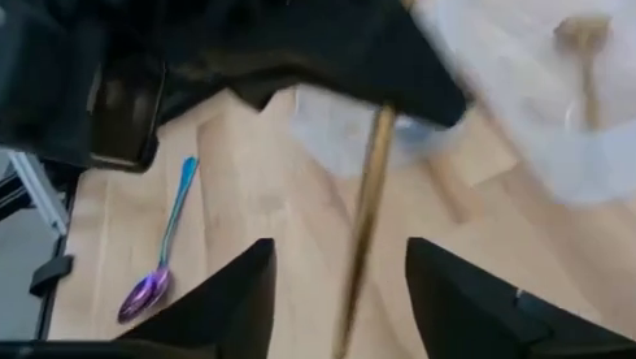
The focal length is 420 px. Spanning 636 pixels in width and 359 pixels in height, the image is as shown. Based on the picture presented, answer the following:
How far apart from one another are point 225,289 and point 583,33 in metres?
0.400

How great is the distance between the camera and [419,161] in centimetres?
35.9

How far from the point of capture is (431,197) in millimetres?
336

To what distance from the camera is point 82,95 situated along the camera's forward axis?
122 mm

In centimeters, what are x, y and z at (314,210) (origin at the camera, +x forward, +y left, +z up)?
(37.7, 0.3, -2.7)

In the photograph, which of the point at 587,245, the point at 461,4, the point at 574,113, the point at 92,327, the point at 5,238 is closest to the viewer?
the point at 587,245

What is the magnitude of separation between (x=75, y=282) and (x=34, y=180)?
0.156m

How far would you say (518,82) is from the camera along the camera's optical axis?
0.364m

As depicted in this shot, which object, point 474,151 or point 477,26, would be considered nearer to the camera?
point 474,151

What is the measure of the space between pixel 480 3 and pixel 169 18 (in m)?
0.408

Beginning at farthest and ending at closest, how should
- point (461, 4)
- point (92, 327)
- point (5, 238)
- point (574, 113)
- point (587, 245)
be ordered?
point (5, 238)
point (461, 4)
point (92, 327)
point (574, 113)
point (587, 245)

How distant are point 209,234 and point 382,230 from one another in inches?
6.92

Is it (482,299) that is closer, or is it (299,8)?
(482,299)

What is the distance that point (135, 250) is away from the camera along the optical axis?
17.50 inches

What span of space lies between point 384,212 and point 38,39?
27.3 cm

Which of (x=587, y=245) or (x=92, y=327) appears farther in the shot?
(x=92, y=327)

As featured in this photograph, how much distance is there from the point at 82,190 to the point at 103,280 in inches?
7.09

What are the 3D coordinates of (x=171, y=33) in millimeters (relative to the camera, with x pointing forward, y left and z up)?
(129, 46, 46)

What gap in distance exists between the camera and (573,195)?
0.953 feet

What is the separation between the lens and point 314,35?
122 millimetres

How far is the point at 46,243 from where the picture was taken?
1.710ft

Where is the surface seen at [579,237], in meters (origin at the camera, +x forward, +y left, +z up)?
(0.273, -0.168, -0.037)

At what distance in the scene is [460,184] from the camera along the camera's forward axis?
1.087 ft
